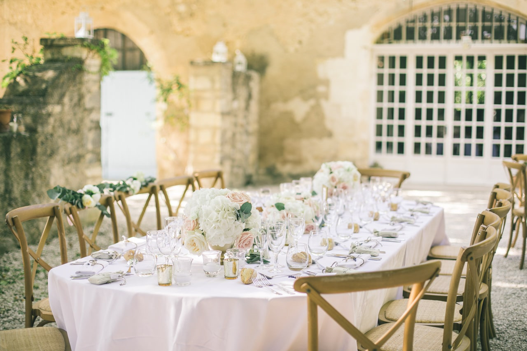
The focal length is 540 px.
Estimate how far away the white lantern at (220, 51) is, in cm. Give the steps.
Edges: (219, 41), (219, 62)
Physical size ~ 35.8 cm
Size in pixels = 62 - 41 = 21 px
Distance from the camera = focal length * physical size / size in pixels = 540 * 35.8 / 21 = 920.6 cm
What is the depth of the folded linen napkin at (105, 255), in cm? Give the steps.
Edges: (90, 256), (118, 253)
Physical size ~ 12.5 cm
Size in pixels = sqrt((118 - 90)**2 + (256 - 253)**2) = 28 px
Distance from the camera = focal length * physical size / size in pixels = 540 * 12.5 / 28 = 241.1 cm
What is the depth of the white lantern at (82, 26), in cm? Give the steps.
Edges: (83, 11), (83, 38)
Physical size ~ 34.6 cm
Size in pixels = 38 - 11 = 27 px
Distance from the camera = focal length * physical size / size in pixels = 540 * 34.6 / 27 = 692.0 cm
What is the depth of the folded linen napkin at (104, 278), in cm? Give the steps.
Edges: (88, 278), (125, 278)
Physical size ~ 14.0 cm
Size in pixels = 125 - 88 = 37 px
Distance from the camera = focal length * physical size / size in pixels = 540 * 14.0 / 37 = 204.3 cm
